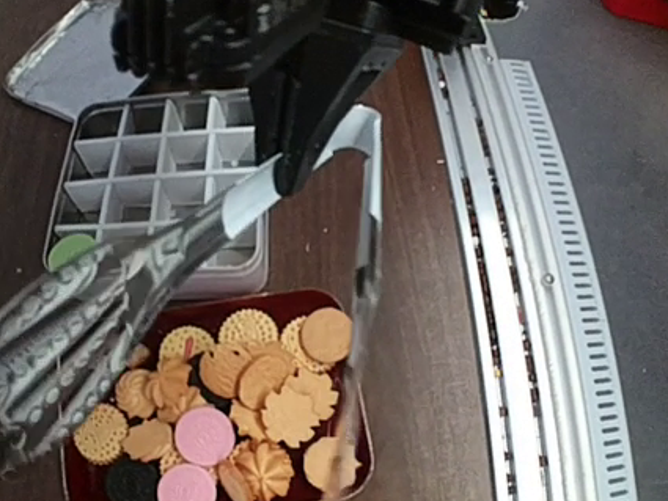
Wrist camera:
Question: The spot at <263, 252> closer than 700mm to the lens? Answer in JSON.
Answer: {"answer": true}

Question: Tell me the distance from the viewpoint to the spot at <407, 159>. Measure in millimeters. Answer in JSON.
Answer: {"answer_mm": 504}

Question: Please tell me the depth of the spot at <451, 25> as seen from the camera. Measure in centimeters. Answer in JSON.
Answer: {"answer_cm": 15.3}

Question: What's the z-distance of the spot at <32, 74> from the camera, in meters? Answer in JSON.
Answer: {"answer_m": 0.554}

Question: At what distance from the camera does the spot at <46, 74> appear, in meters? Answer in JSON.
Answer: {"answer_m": 0.552}

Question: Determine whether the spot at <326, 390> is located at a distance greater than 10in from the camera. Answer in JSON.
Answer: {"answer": true}

